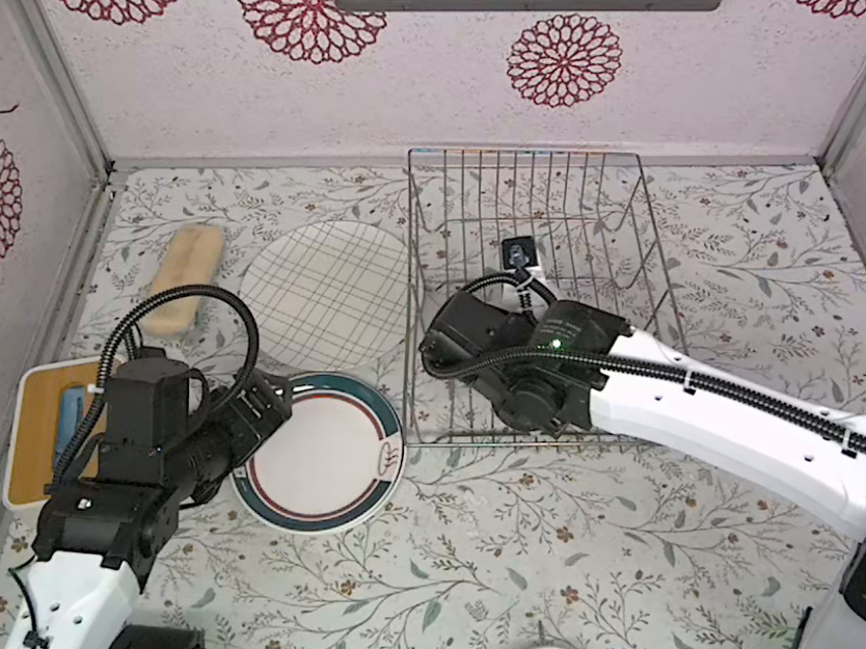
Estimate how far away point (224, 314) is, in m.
1.060
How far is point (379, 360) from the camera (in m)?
1.010
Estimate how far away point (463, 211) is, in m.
1.143
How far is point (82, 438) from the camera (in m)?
0.599
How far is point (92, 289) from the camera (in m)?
1.084
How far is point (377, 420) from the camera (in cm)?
93.6
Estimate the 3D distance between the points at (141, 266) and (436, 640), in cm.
64.4
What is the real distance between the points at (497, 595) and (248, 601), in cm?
26.7
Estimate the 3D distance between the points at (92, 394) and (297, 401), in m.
0.389
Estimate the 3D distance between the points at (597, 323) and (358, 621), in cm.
47.4
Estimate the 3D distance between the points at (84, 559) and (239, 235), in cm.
66.3
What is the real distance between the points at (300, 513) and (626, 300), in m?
0.517
